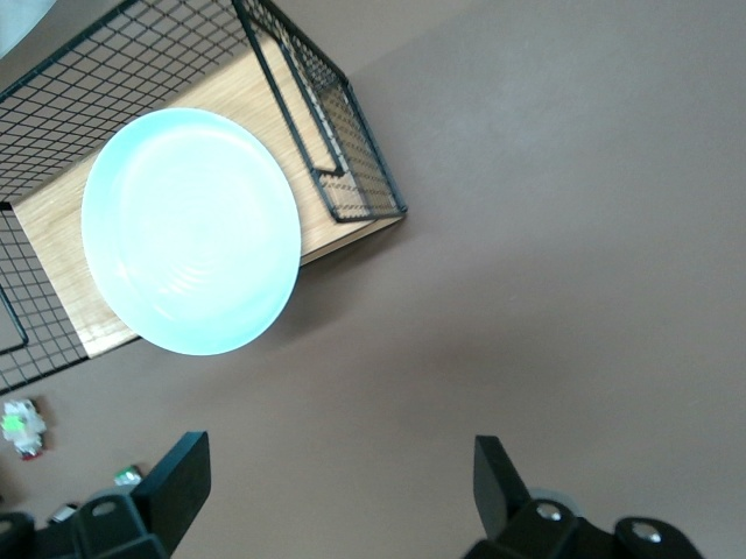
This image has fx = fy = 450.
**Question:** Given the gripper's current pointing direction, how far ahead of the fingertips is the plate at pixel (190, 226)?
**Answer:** 20.2 centimeters

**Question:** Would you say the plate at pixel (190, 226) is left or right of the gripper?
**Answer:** Left

